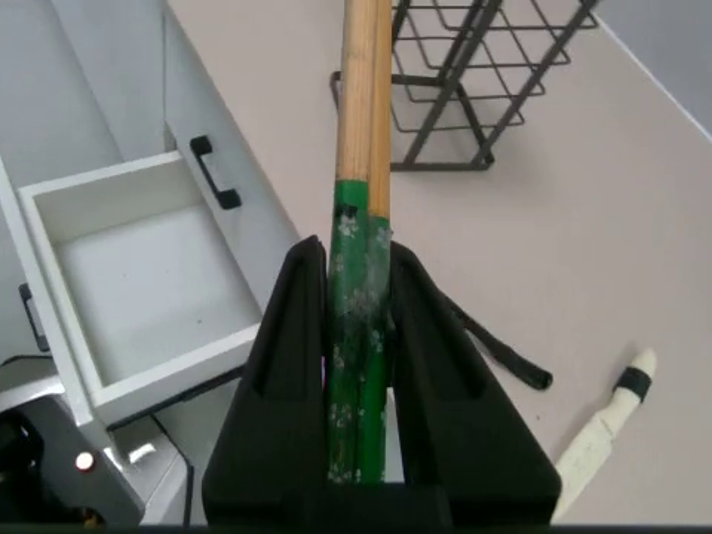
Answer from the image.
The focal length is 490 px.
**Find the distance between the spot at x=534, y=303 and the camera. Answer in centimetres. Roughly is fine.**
45 centimetres.

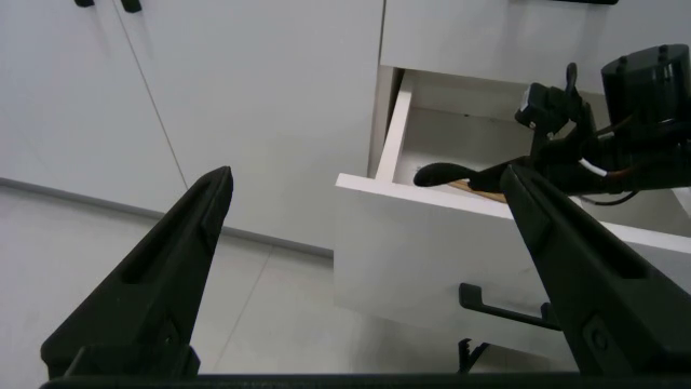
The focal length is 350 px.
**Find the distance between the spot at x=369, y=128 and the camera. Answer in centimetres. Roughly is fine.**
55 centimetres.

